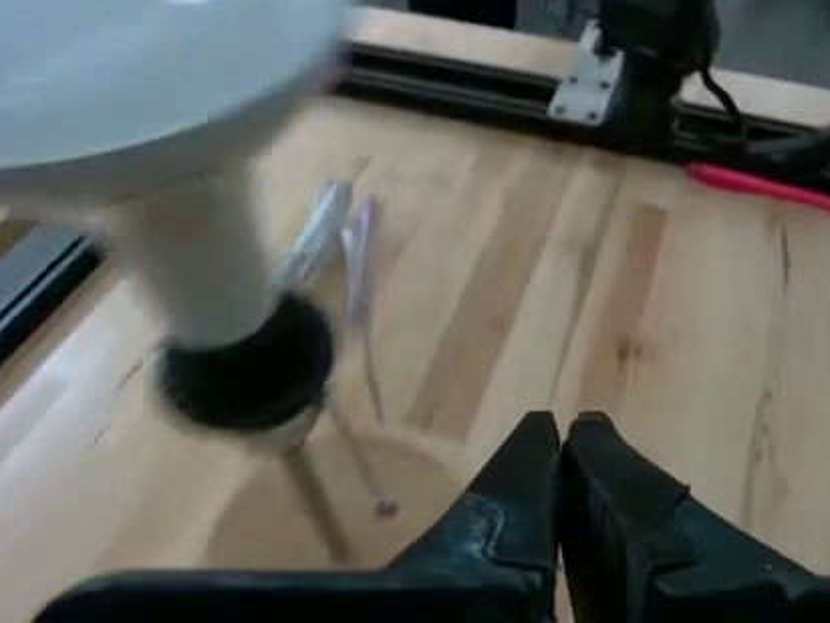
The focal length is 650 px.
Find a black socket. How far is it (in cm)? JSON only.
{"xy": [246, 361], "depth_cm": 22.0}
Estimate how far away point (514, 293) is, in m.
0.488
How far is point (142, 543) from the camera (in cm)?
36.3
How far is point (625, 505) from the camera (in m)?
0.071
